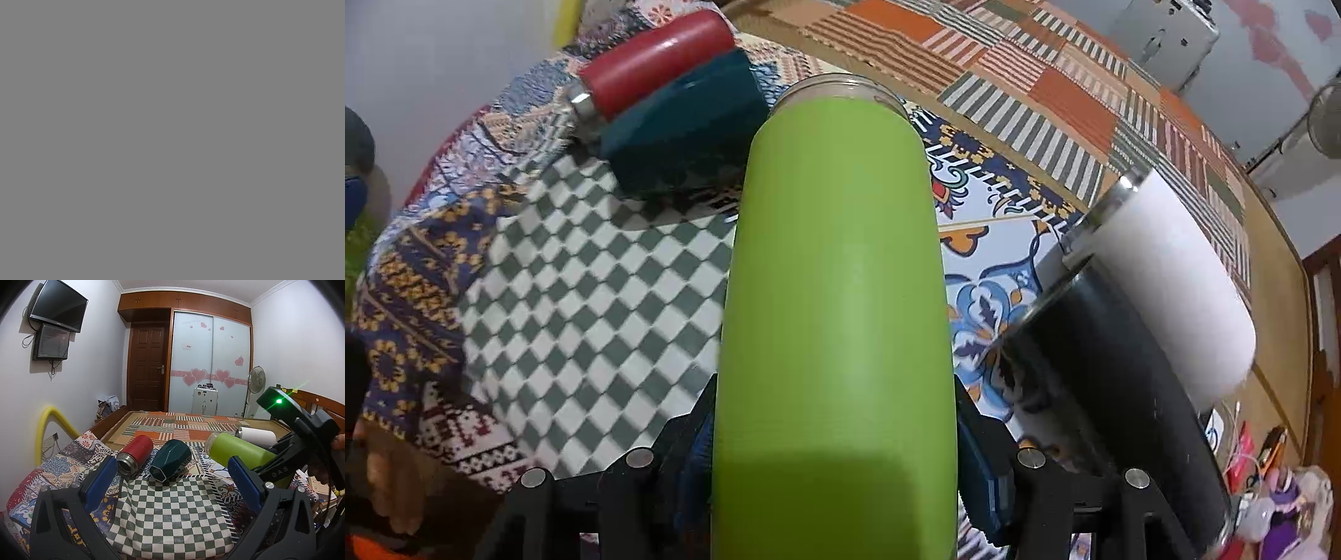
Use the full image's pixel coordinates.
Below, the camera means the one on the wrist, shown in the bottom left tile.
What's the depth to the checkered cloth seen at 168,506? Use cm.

19.8 centimetres

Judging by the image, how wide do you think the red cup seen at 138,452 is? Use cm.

5.8 centimetres

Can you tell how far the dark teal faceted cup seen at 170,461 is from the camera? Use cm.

25.2 centimetres

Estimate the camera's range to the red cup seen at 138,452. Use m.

0.282 metres

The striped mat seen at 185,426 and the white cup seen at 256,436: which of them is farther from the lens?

the striped mat

